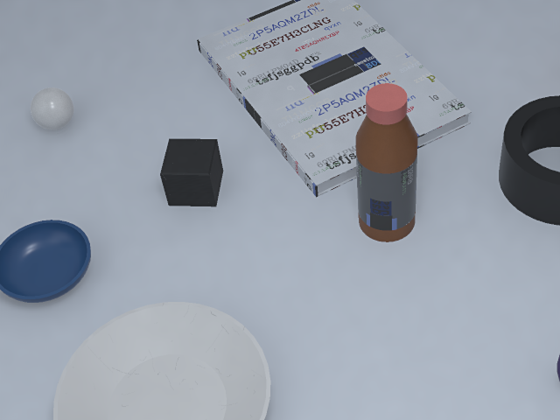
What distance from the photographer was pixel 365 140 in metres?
0.691

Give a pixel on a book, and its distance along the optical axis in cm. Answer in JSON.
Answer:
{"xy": [324, 83], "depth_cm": 87.2}

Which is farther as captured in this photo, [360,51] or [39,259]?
[360,51]

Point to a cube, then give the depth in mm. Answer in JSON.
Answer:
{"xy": [192, 172], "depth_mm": 774}

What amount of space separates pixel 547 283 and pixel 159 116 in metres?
0.388

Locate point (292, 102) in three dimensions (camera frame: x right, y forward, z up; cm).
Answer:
(1.2, 85.8, 9.9)

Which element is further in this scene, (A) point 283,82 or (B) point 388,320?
(A) point 283,82

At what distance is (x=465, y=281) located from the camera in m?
0.729

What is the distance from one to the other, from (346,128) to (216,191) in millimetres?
131

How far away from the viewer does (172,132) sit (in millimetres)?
868

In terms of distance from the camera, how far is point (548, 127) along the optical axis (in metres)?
0.795

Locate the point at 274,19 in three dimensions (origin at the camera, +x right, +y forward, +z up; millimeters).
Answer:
(-6, 941, 192)

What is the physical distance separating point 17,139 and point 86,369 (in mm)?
288

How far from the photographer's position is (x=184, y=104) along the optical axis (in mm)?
892

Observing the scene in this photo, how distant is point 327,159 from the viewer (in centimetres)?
80.8

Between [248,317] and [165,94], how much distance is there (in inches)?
10.93

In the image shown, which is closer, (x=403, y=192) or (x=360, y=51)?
(x=403, y=192)

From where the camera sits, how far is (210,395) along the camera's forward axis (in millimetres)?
679

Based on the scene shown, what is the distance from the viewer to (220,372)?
27.15 inches
